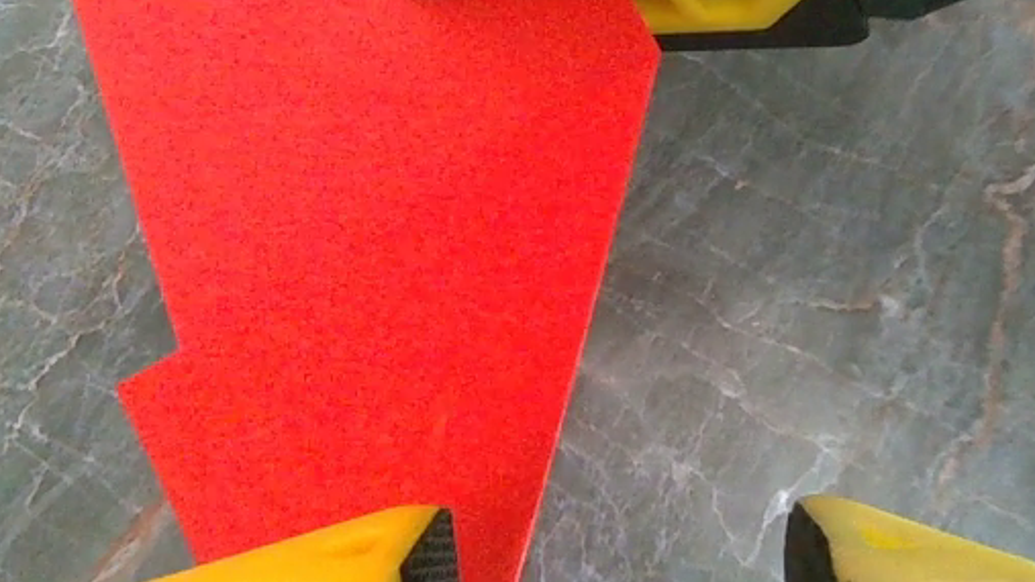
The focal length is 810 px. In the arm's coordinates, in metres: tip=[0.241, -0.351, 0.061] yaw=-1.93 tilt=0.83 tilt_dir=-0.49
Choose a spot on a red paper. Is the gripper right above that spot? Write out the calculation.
Red paper: pixel (364, 182)
Going straight down, the gripper lands at: (578, 545)
Gap right in the picture ≈ -0.035 m
Gap up in the picture ≈ 0.053 m
Picture right, in the arm's axes = (cos(yaw), sin(yaw)) = (cos(-1.93), sin(-1.93)) = (-0.352, -0.936)
Picture up, in the arm's axes = (-sin(yaw), cos(yaw)) = (0.936, -0.352)
Move = gap right × picture right + gap up × picture up = -0.035 × (-0.352, -0.936) + 0.053 × (0.936, -0.352) = (0.062, 0.014) m
Target = tip + move = (0.241, -0.351) + (0.062, 0.014) = (0.303, -0.337) m
Distance to move = √(0.062² + 0.014²) = 0.064 m
Lined up (within 0.02 m)? 0.064 ≥ 0.02, so no
